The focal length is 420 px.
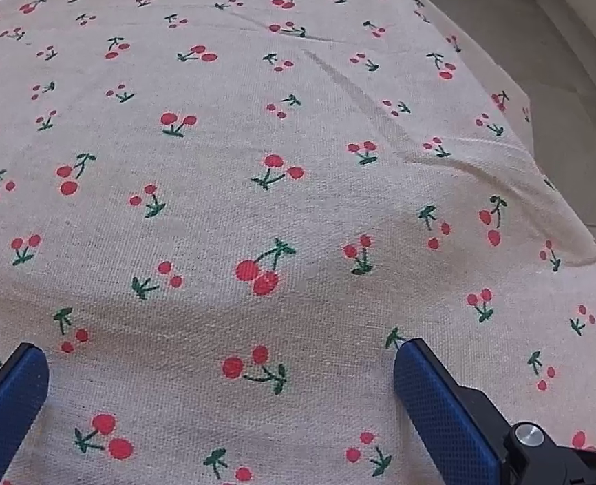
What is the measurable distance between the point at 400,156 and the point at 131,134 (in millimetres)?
104

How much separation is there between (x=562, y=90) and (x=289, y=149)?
29.43 inches

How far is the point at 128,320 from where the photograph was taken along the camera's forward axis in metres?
0.120

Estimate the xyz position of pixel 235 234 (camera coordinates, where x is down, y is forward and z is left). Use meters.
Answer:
(-0.003, 0.135, 0.020)

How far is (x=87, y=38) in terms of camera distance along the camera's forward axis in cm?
18.3

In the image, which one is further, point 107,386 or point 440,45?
point 440,45

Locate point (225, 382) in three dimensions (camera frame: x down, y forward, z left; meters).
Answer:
(0.041, 0.117, 0.020)

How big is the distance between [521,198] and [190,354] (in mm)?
141

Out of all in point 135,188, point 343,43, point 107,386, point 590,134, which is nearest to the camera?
point 107,386

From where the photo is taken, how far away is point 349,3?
210mm

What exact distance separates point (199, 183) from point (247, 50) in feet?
0.256

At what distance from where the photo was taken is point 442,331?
0.438 feet

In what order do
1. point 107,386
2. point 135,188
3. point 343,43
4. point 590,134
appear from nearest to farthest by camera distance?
point 107,386 < point 135,188 < point 343,43 < point 590,134

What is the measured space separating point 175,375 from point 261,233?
53mm

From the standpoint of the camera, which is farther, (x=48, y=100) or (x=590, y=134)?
(x=590, y=134)

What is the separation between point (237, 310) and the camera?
0.124 meters

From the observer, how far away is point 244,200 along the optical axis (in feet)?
0.465

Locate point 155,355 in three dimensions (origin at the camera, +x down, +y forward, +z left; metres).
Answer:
(0.034, 0.118, 0.041)

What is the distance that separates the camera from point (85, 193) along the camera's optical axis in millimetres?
138

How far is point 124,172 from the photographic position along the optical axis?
0.469 feet

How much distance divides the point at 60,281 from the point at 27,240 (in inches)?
0.91

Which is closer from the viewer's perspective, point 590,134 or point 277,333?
point 277,333

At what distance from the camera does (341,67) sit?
7.06 inches
